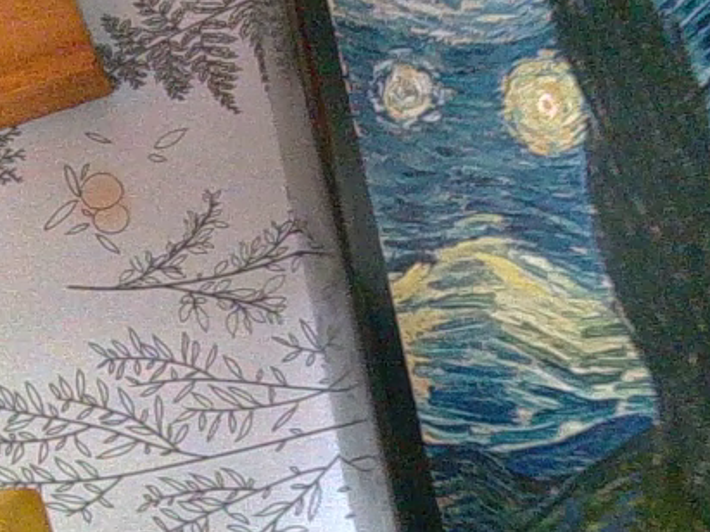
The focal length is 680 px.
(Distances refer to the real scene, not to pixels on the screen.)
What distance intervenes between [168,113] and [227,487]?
98 millimetres

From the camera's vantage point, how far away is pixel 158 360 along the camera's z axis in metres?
0.169

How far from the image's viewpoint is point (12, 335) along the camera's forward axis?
0.165m

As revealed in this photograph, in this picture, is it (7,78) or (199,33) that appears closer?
(7,78)

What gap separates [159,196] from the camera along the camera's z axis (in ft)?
0.575

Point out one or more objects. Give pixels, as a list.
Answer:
- blue box (591,287)

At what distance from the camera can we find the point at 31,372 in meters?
0.165

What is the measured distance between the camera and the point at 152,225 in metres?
0.174

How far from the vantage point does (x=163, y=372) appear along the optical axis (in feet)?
0.555

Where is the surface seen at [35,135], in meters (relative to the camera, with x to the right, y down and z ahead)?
(-0.081, -0.033, 0.173)

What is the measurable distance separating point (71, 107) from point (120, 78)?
1.5 cm

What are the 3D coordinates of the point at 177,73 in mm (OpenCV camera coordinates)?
(-47, -51, 180)

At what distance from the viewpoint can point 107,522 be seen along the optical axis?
16.2 cm

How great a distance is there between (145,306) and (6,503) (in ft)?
0.284

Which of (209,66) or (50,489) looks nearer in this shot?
(50,489)

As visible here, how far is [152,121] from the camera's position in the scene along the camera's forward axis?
17.8 centimetres

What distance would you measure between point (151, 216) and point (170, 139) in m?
0.021
